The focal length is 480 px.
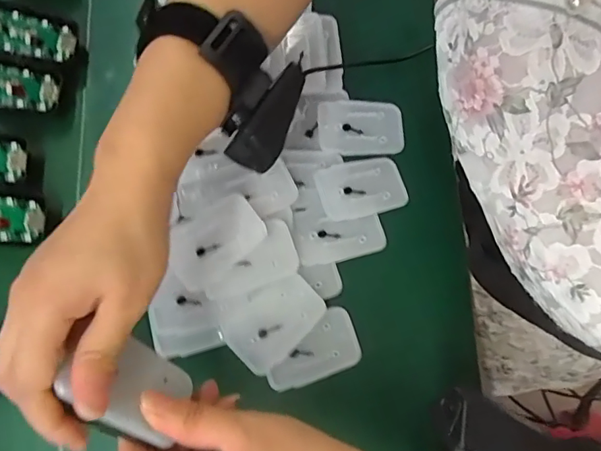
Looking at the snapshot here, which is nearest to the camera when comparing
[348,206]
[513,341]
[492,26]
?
[492,26]

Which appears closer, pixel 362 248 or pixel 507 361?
pixel 362 248

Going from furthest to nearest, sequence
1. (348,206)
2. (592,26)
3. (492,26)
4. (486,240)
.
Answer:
(348,206)
(486,240)
(492,26)
(592,26)

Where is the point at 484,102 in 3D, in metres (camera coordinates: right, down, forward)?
(0.093, -0.062, 0.249)

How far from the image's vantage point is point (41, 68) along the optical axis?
374 millimetres

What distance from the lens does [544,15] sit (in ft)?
0.706

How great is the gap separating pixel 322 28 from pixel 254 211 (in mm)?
175

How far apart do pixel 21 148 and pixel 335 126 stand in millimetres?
246

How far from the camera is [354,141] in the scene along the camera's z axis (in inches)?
15.13

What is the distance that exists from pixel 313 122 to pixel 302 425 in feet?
0.773

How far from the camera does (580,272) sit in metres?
0.226

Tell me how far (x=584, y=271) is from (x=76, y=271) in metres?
0.229

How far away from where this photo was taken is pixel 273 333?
1.114ft

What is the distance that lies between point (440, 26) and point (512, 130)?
73 millimetres

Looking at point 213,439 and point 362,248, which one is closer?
point 213,439

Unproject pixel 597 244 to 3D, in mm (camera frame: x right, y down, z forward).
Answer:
(131, 9, 220)

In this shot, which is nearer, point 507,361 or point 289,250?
point 289,250

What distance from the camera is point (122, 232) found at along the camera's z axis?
0.219 m

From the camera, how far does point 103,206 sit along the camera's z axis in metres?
0.225

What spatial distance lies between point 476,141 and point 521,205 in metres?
0.042

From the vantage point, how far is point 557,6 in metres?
0.211

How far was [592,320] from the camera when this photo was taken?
223mm

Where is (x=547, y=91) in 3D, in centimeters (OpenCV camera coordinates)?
(11.4, -6.2, 22.9)
